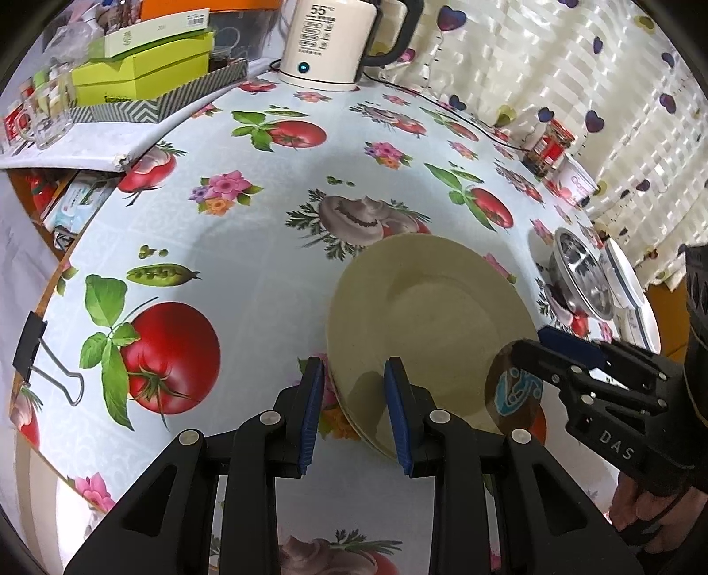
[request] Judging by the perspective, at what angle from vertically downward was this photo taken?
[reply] ~34°
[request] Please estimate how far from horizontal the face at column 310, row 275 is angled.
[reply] ~0°
